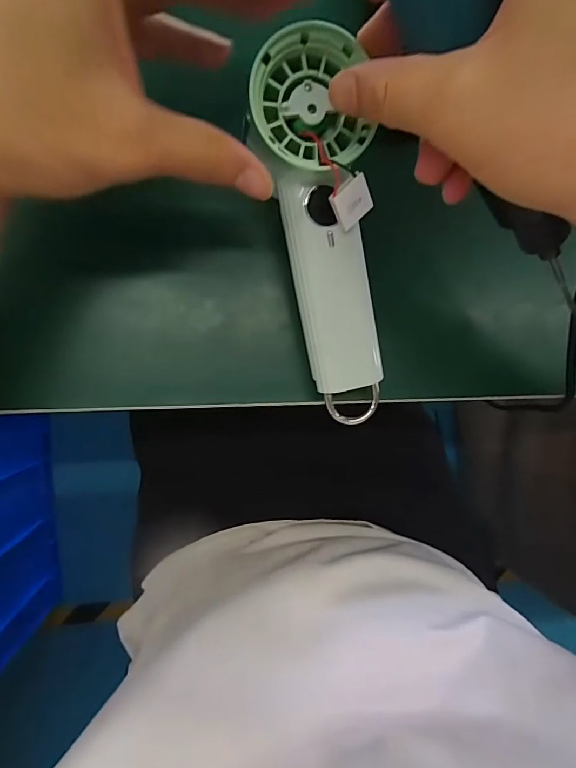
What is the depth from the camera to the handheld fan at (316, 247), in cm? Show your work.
Opposite edges: (321, 20), (334, 419)
Real size across the view ≈ 21.2 cm
Size in pixels = √((334 - 321)² + (419 - 20)²) = 399 px
Focal length ≈ 420 px
Depth = focal length · real size / size in pixels = 420 · 21.2 / 399 = 22.3 cm
